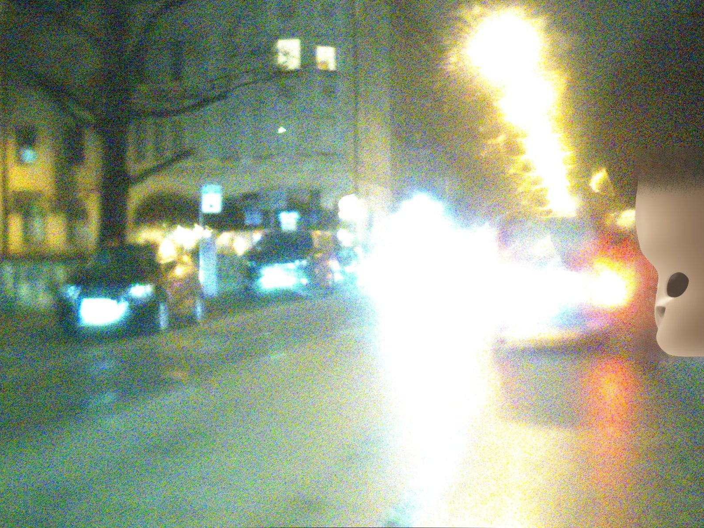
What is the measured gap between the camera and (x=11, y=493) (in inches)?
367

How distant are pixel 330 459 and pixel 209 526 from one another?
2.63m

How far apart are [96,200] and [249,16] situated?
35.8ft

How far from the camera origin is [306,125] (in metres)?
66.9

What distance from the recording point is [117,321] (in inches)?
987

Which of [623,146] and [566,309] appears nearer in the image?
[566,309]

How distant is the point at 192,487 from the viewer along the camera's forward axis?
9159 mm

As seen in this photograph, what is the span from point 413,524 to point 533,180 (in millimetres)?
43358

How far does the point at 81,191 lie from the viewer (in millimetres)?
69112

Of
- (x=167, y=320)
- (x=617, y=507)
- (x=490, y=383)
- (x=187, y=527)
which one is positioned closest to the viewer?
(x=187, y=527)

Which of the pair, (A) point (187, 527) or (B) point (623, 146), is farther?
(B) point (623, 146)

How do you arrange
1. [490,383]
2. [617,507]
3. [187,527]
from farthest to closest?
[490,383] > [617,507] > [187,527]

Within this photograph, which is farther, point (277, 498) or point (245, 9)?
point (245, 9)

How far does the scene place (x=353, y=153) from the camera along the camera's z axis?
2663 inches

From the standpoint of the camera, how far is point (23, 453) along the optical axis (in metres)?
11.0

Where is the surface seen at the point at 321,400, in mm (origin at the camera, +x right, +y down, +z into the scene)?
(-303, 1332, 14849)

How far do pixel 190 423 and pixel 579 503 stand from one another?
184 inches

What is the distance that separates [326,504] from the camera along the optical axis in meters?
8.91

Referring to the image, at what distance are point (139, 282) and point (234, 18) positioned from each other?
44.2 m

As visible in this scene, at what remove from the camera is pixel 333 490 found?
9476mm

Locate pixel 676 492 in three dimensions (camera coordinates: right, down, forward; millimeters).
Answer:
(2034, 1422, 9448)

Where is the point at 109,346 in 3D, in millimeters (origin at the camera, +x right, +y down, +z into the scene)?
(-4024, 1356, 25060)

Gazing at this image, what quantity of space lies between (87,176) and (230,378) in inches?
2109
